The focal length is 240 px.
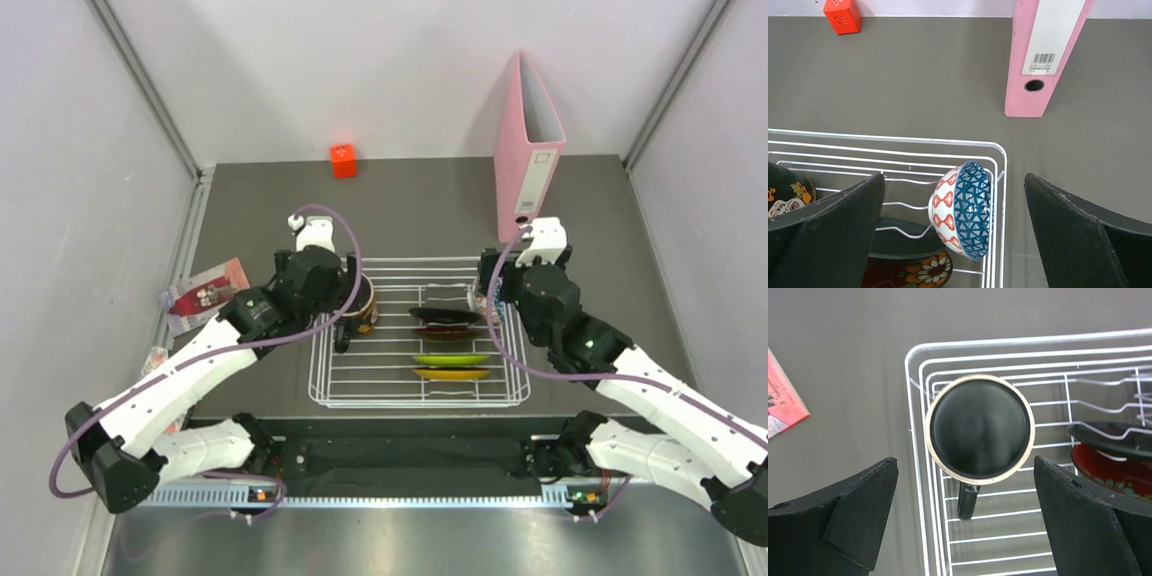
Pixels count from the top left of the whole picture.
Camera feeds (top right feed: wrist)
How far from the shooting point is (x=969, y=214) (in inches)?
11.95

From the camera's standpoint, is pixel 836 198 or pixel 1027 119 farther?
pixel 1027 119

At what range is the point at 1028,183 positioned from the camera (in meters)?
0.143

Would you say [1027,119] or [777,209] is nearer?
[777,209]

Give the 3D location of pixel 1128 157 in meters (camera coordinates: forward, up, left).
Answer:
(0.392, -0.019, -0.284)

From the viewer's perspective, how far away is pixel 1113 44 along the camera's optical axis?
0.506 meters

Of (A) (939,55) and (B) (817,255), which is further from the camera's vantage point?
(A) (939,55)

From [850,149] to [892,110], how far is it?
107 millimetres

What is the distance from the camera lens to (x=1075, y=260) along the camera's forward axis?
0.085 meters

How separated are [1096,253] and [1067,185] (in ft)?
1.090

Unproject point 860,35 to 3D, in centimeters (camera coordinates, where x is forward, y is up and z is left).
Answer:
(56.9, 27.1, 24.4)

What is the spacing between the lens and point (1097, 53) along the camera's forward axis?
497 millimetres

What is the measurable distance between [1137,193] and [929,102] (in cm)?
38.9

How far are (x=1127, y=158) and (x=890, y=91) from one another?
45.5cm

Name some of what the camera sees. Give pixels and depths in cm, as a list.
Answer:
- bowl (963, 210): 30.2 cm

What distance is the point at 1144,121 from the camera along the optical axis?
0.420 meters

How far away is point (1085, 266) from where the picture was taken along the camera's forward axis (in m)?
0.079

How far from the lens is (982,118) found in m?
0.442
